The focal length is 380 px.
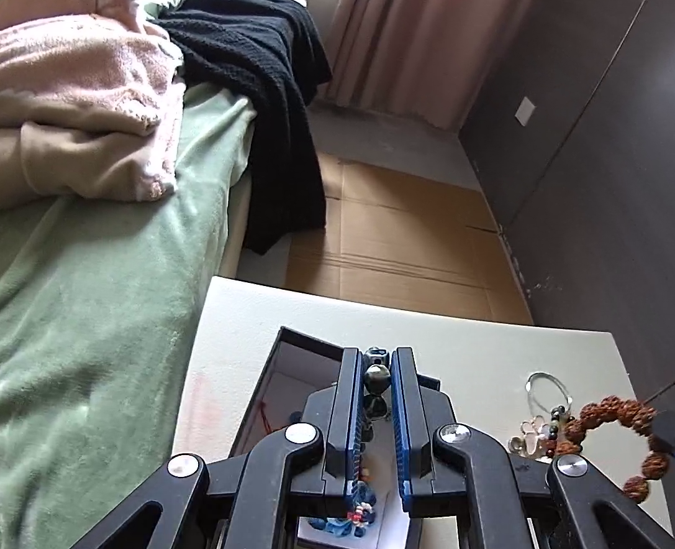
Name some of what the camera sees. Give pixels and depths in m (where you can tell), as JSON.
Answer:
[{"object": "green-sheeted bed", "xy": [30, 313]}, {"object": "dark beaded bracelet", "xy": [376, 375]}, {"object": "brown seed bracelet", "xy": [610, 428]}, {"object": "white desk", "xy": [241, 344], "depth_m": 0.269}, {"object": "open black jewelry box", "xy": [272, 406]}]

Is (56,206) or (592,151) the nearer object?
(56,206)

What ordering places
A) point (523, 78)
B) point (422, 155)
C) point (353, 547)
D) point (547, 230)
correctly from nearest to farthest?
point (353, 547)
point (547, 230)
point (523, 78)
point (422, 155)

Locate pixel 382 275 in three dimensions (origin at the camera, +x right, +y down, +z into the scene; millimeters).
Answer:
(113, 2, 963)

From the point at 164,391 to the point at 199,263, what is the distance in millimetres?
124

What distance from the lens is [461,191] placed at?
132.7cm

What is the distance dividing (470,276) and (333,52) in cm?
96.4

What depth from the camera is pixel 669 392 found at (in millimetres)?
499

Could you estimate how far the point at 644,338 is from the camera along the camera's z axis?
0.59m

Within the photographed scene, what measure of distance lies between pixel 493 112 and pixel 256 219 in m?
1.07

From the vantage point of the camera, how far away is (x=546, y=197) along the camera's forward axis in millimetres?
984

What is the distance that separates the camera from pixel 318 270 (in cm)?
92.6

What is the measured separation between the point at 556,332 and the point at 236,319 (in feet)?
1.03

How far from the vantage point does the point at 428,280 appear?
989 millimetres

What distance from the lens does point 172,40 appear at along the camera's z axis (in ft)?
1.49

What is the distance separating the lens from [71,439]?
0.18 metres

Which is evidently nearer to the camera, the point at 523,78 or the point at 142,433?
the point at 142,433

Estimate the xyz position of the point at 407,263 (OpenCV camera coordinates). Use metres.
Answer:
(0.187, -0.028, 1.010)
